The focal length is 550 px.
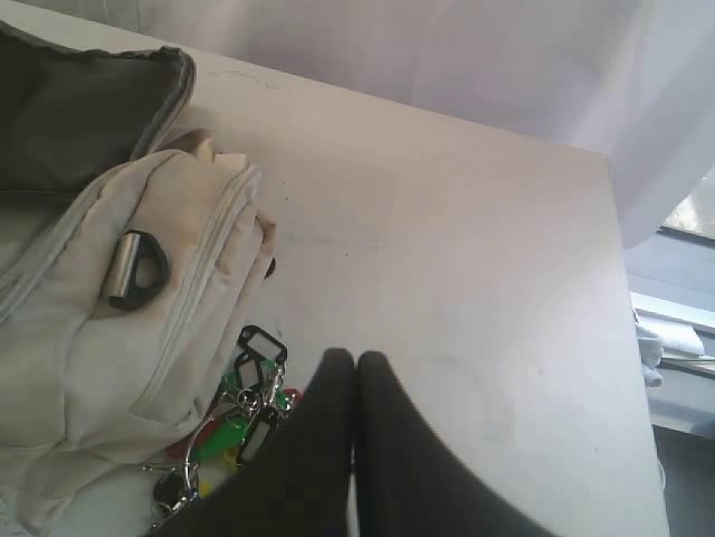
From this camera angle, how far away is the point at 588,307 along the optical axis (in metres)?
0.56

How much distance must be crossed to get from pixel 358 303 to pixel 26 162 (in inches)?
11.75

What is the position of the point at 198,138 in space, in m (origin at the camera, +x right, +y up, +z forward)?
(-0.139, 0.094, 0.488)

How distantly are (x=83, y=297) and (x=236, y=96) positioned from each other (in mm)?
425

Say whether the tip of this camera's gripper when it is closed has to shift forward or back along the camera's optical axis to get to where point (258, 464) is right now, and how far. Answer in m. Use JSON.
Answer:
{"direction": "back", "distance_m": 0.046}

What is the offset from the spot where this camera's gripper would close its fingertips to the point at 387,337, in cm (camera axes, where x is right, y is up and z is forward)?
(2.9, -5.3, 38.8)

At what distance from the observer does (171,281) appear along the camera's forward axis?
338 mm

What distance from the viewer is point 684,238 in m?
1.62

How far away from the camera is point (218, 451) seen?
0.41m

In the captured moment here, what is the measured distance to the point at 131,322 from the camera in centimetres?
31.5

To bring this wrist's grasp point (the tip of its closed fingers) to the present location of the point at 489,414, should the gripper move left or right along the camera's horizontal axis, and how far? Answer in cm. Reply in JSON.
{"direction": "right", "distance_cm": 11.6}

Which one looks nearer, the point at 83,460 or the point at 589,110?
the point at 83,460

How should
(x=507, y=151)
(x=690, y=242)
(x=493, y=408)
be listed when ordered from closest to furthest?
(x=493, y=408)
(x=507, y=151)
(x=690, y=242)

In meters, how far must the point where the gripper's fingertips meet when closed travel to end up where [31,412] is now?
0.22

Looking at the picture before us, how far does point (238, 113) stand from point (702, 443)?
49.62 inches

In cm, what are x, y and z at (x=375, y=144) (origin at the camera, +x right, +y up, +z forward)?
(2.4, 12.1, 66.6)

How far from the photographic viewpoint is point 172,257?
0.34 meters

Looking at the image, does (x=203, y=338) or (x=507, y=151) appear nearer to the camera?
(x=203, y=338)

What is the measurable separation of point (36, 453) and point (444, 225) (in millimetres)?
434

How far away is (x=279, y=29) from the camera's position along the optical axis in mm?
746

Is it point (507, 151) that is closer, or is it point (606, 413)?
point (606, 413)

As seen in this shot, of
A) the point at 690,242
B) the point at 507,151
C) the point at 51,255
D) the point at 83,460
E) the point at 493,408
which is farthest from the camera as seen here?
the point at 690,242

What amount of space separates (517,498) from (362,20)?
579 millimetres

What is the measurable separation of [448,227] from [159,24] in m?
0.50

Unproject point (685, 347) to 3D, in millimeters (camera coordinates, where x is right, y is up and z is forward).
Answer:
(802, -250, 1356)

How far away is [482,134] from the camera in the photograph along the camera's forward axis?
710mm

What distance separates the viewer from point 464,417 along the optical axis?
0.47 meters
